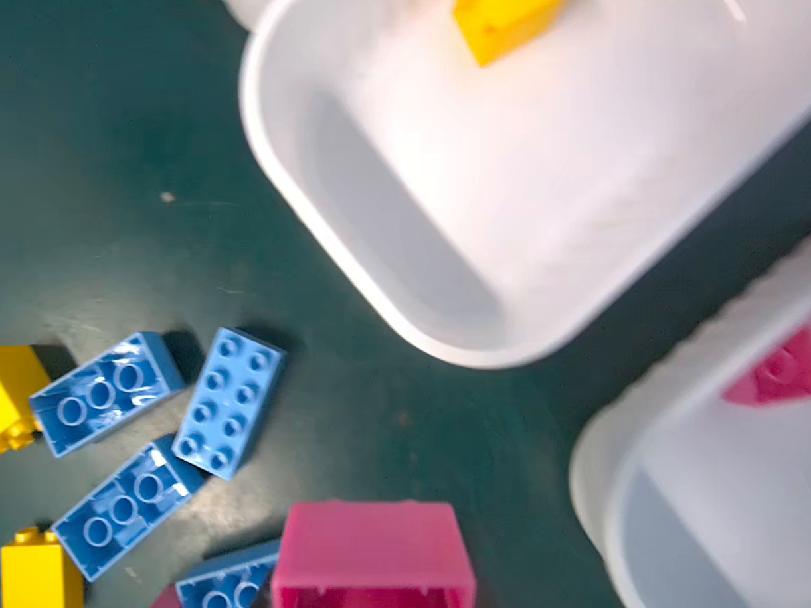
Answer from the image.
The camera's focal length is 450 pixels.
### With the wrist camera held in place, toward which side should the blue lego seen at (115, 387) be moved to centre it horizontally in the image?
right

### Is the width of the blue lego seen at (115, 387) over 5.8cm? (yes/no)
no

